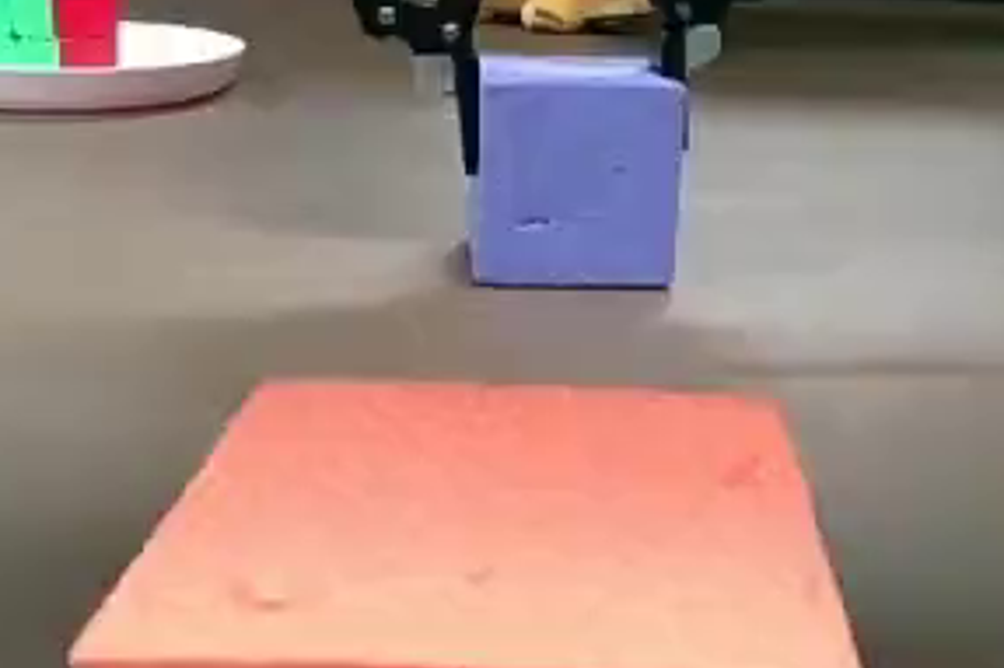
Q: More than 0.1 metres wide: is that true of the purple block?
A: No.
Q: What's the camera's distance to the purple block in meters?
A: 0.394
